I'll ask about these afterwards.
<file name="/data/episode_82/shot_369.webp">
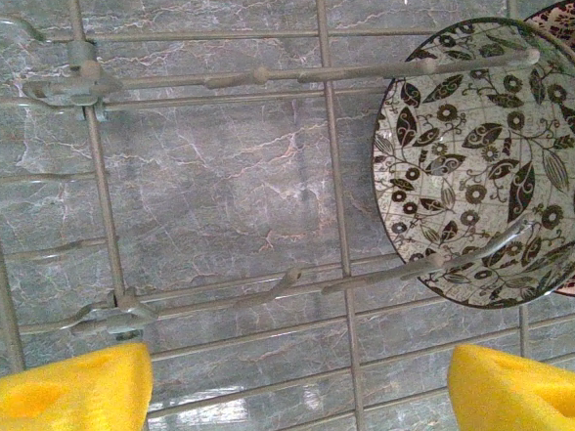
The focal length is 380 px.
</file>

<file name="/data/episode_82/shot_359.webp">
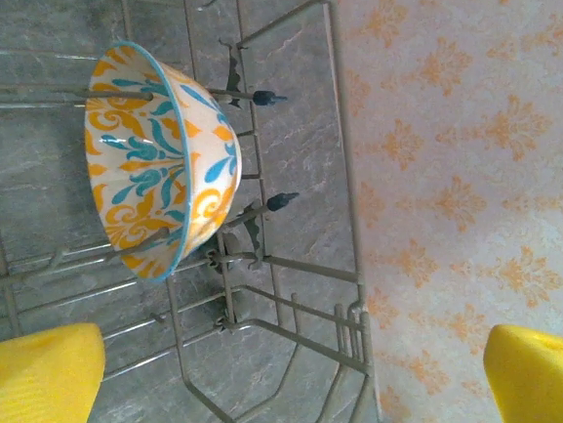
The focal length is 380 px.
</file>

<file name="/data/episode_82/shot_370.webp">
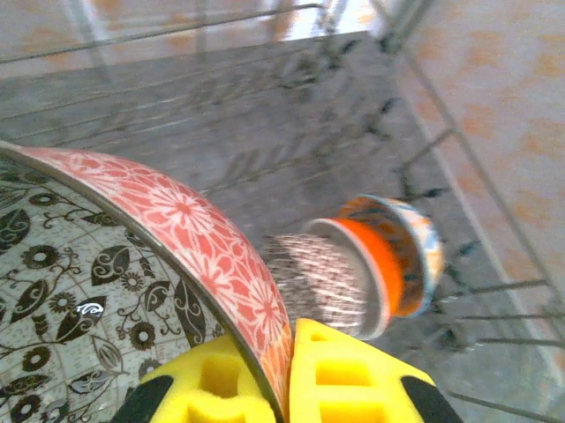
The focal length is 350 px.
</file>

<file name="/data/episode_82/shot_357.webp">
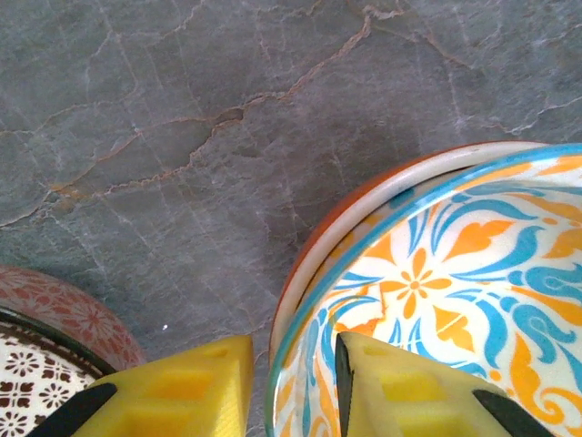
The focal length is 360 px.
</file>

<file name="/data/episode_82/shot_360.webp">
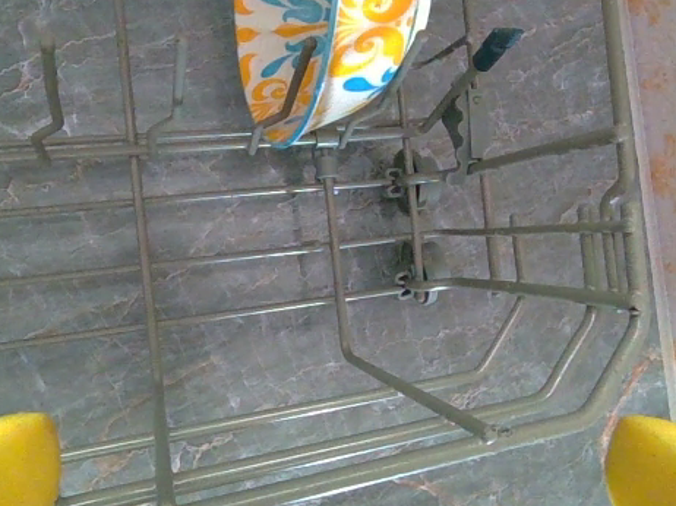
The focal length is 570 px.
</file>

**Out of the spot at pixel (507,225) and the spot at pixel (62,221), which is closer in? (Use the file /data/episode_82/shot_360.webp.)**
the spot at pixel (62,221)

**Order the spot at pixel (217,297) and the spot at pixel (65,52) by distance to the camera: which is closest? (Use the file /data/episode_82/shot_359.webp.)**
the spot at pixel (65,52)

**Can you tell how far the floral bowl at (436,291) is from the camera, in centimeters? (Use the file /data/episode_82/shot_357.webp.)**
12.9 cm

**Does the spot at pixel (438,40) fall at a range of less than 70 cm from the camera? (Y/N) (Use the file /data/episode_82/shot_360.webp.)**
Y

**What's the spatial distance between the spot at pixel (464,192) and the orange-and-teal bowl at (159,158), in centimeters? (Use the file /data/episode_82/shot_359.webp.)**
30.5 cm

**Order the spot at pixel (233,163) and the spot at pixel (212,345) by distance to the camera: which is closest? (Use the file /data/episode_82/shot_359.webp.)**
the spot at pixel (233,163)

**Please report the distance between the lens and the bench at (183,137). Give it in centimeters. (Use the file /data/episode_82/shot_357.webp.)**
12.7 cm

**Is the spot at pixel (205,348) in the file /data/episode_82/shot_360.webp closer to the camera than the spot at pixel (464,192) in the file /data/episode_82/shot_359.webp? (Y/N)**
Y

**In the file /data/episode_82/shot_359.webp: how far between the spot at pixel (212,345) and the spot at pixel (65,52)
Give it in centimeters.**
24.9 cm

